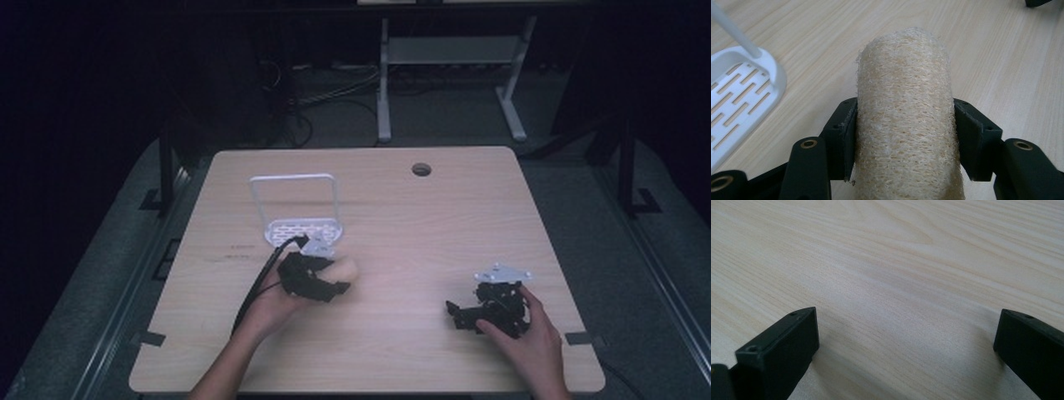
If I'm looking through this camera, how far away is the point at column 865, row 14?
193 mm
If I'm looking through this camera, how far away is the point at column 756, row 111?
140 mm
Need to know if the point at column 1033, row 66 is further from the camera than the loofah sponge at pixel column 906, row 121.
yes
I'd like to know which is nearer the camera: the point at column 918, row 24 or the point at column 857, row 116.
the point at column 857, row 116
I'd like the distance from the camera to the point at column 1036, row 133.
144 mm
The point at column 995, row 147 — depth?
67 mm
Compute the norm of the vector from the point at column 756, row 111 to the loofah sponge at pixel column 906, row 121.
136 mm
